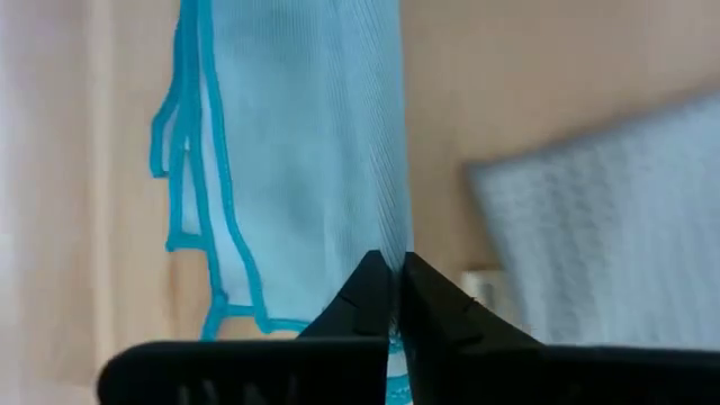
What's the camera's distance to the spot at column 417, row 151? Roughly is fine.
around 6 inches

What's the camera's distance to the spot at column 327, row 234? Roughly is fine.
around 6 inches

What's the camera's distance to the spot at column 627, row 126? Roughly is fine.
around 5 inches

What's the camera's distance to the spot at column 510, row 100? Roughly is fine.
around 5 inches

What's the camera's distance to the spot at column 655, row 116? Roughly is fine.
around 5 inches

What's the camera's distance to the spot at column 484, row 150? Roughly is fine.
around 5 inches

